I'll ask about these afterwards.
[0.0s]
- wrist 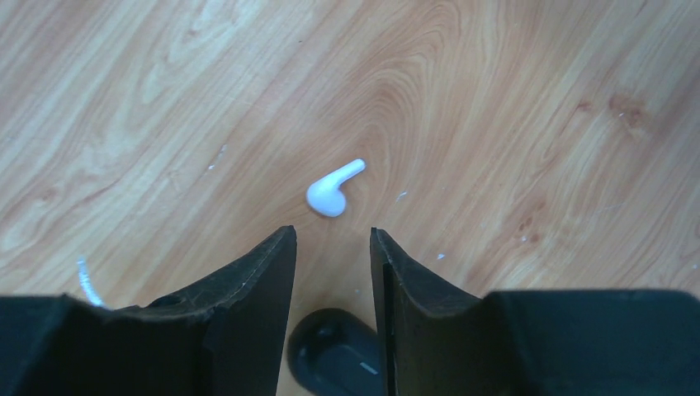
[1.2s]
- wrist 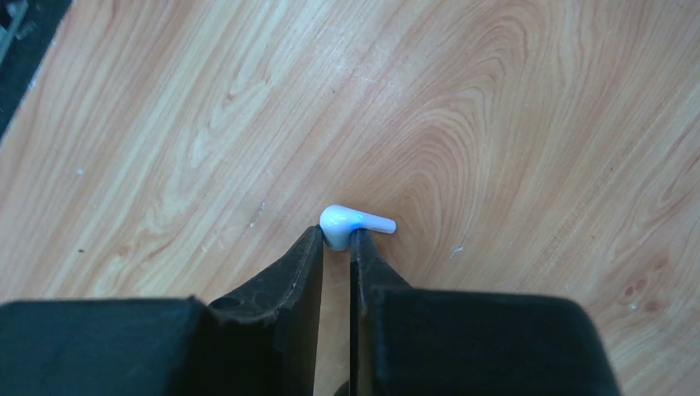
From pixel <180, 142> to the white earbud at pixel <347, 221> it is 8.2 centimeters.
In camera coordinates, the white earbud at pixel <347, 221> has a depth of 14.5 centimeters.
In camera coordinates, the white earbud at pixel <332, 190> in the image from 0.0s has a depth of 16.6 centimeters.
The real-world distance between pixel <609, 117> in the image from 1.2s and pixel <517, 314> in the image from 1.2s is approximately 14.7 centimeters.
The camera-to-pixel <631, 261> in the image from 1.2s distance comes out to 14.7 centimeters.
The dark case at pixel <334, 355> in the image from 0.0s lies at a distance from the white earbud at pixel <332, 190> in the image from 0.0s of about 7.3 centimeters.
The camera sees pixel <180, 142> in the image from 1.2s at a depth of 15.6 centimeters.
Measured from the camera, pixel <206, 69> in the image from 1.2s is 15.2 centimeters away.
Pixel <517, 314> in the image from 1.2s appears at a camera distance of 3.3 centimeters.
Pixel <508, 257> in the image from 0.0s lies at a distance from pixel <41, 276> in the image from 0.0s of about 22.2 centimeters.
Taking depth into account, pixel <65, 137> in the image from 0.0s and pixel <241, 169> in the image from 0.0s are 6.9 centimeters apart.
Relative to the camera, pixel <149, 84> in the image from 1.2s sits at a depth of 15.4 centimeters.
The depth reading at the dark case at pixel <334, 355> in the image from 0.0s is 15.4 centimeters.
